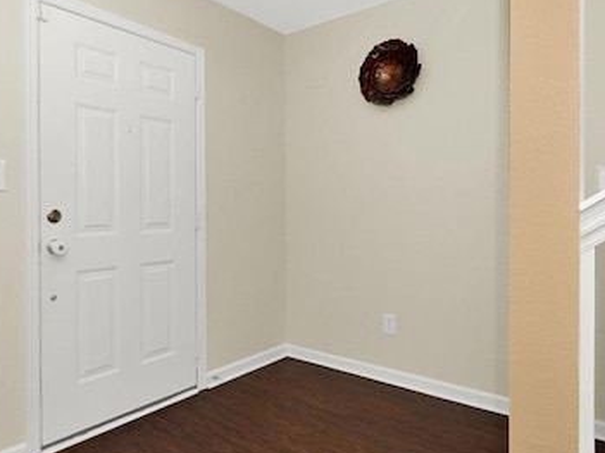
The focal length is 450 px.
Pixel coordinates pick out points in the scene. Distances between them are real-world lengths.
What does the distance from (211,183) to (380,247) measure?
1.15m

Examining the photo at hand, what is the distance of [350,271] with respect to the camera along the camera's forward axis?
3045 millimetres

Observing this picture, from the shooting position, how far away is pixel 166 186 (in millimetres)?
2504

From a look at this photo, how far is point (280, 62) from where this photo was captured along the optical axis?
3.26 m

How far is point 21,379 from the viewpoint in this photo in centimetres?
191

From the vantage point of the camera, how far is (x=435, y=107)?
2.67m

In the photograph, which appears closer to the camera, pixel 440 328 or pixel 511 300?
pixel 511 300

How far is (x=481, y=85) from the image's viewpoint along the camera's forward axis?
251cm

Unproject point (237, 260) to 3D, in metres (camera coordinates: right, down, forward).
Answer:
(-0.44, 0.22, 2.96)

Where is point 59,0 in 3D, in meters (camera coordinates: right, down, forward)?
(-1.12, -1.04, 1.96)

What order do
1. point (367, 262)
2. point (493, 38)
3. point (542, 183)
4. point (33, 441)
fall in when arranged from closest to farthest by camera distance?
1. point (542, 183)
2. point (33, 441)
3. point (493, 38)
4. point (367, 262)

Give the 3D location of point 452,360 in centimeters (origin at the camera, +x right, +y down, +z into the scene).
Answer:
(85, 77, 267)

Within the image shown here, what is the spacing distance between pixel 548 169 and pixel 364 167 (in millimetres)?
1767

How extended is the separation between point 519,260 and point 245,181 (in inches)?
79.9

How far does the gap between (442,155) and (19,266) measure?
2254 millimetres

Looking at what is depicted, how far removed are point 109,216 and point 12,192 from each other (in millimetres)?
465

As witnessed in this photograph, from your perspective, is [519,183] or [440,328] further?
[440,328]

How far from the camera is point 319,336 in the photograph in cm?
319

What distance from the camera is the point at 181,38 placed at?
253 cm

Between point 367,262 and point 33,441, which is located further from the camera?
point 367,262

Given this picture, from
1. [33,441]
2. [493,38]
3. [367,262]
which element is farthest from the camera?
[367,262]

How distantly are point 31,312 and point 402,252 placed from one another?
2.03m

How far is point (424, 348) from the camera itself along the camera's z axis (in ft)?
9.07
